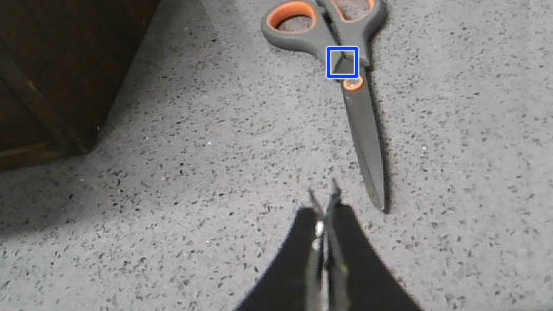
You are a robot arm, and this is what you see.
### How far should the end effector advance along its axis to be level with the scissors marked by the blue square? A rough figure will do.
about 184 millimeters

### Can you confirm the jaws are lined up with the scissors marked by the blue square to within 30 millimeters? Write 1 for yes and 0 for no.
1

